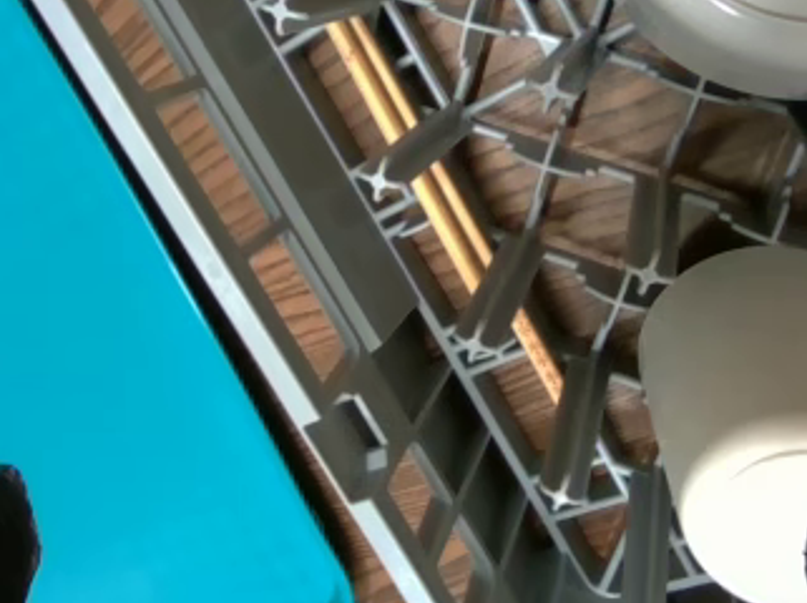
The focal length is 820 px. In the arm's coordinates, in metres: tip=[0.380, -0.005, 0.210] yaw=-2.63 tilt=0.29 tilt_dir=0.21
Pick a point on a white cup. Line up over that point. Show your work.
White cup: pixel (773, 383)
Where the gripper would land: (587, 122)
Gap right in the image ≈ 0.056 m
Gap up in the image ≈ -0.036 m
Image right, in the arm's axes = (cos(yaw), sin(yaw)) = (cos(-2.63), sin(-2.63)) = (-0.872, -0.490)
Image up, in the arm's axes = (-sin(yaw), cos(yaw)) = (0.490, -0.872)
Move = gap right · image right + gap up · image up = 0.056 · (-0.872, -0.490) + (-0.036) · (0.490, -0.872) = (-0.066, 0.004) m
Target = tip + move = (0.380, -0.005) + (-0.066, 0.004) = (0.314, -0.001) m
Distance to move = √((-0.066)² + 0.004²) = 0.066 m
Already lined up (within 0.02 m)? 0.066 ≥ 0.02, so no
